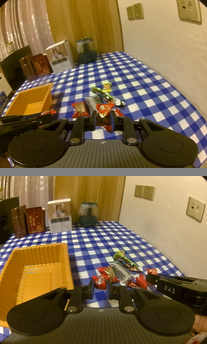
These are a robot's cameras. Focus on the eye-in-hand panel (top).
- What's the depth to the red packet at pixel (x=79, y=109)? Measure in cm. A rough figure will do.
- 26 cm
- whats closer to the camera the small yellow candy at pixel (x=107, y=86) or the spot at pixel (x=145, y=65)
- the small yellow candy at pixel (x=107, y=86)
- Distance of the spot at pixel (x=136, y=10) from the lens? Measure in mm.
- 349 mm
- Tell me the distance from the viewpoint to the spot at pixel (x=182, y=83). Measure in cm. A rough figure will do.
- 25 cm
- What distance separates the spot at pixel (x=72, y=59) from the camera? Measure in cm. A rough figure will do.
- 63 cm
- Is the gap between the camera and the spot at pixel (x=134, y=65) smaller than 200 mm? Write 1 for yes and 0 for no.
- 0
